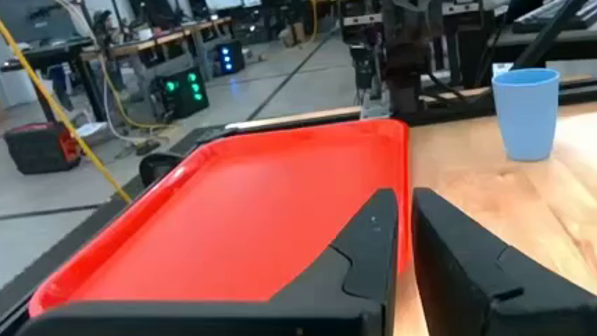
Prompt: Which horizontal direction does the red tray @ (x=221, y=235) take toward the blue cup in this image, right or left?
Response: right

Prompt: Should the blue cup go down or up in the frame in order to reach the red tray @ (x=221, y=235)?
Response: down

